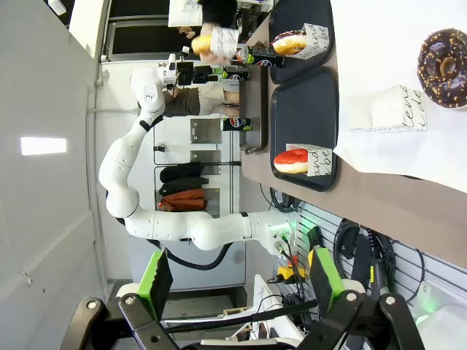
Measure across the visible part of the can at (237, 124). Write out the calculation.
Real size ≈ 11.2 cm
Opposite edges: (221, 124), (250, 124)
Size in pixels = 250 - 221 = 29 px
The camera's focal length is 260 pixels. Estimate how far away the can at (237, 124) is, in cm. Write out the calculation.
Depth = focal length × real size / size in pixels = 260 × 11.2 / 29 = 100.4 cm
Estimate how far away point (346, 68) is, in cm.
37.8
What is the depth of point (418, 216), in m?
0.303
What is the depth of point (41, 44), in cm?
191.6
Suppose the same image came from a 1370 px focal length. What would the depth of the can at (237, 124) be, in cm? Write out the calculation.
Depth = focal length × real size / size in pixels = 1370 × 11.2 / 29 = 529.1 cm
